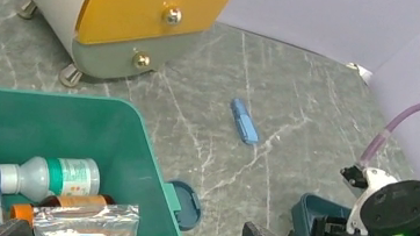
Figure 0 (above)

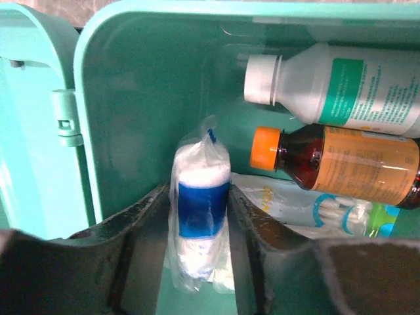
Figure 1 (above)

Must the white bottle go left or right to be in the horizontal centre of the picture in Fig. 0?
right
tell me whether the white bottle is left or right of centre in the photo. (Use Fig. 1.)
right
